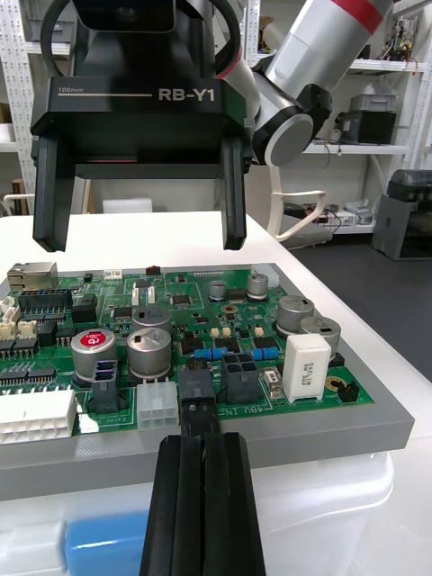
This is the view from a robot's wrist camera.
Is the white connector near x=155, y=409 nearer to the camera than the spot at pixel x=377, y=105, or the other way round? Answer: white connector near x=155, y=409
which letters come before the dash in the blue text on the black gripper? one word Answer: RB, but the text is white, not blue.
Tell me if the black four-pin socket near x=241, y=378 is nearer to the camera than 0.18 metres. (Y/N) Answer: Y
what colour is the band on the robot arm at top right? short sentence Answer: The band on the arm is red.
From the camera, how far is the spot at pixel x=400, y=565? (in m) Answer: 0.225
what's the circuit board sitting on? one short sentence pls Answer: It's sitting on a flat grey slab.
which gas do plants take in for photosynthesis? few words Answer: Carbon dioxide.
